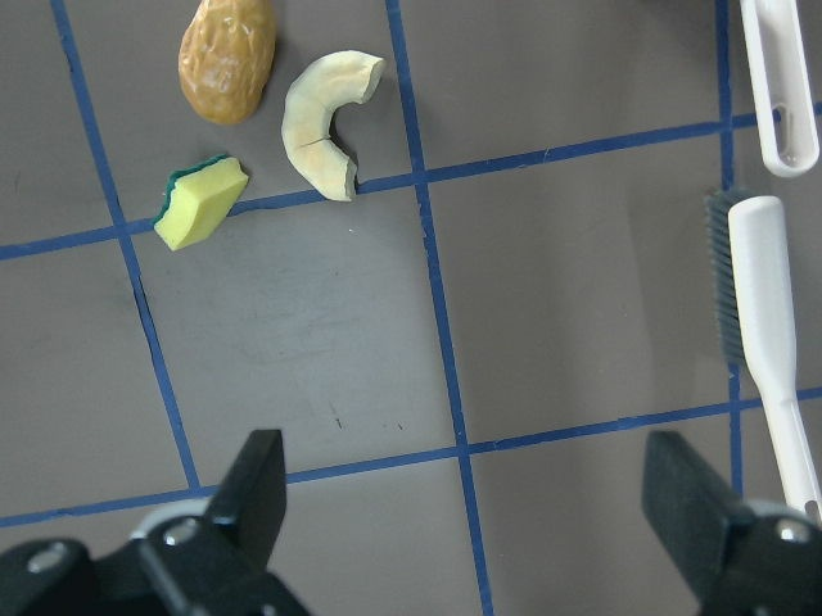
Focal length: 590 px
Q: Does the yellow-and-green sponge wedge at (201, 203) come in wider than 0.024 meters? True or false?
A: True.
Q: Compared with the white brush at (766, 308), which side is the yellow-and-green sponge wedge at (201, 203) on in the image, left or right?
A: Left.
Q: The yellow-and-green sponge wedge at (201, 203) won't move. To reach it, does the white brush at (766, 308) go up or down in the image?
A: Up.
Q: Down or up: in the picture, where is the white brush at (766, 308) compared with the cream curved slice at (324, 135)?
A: Down.
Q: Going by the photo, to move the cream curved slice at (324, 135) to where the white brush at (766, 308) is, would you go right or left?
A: Right.
